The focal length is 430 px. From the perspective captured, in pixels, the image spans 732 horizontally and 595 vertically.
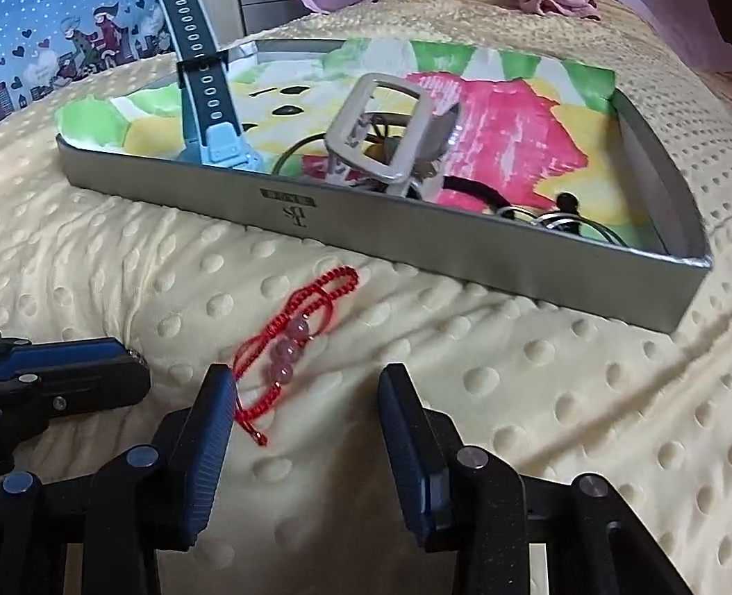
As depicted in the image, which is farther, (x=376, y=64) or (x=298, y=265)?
(x=376, y=64)

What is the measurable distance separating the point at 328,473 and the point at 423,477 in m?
0.043

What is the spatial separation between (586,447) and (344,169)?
129 mm

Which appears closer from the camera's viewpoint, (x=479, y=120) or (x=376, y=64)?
(x=479, y=120)

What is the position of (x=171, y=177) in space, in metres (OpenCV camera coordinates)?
(-0.087, -0.054, 0.173)

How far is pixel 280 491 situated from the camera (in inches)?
4.24

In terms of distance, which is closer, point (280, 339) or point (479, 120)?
point (280, 339)

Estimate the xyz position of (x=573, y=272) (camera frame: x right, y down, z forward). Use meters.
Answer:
(0.071, -0.007, 0.134)

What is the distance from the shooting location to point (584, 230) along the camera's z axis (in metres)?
0.175

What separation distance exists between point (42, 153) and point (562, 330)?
0.355 metres

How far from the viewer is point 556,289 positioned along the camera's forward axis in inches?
5.57

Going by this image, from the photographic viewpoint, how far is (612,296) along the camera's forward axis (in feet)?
0.438

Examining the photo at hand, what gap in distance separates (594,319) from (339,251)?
0.101m

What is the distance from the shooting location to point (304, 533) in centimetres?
9.9

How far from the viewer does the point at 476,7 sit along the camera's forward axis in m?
0.802

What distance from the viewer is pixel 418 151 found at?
16.4cm

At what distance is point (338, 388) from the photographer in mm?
128
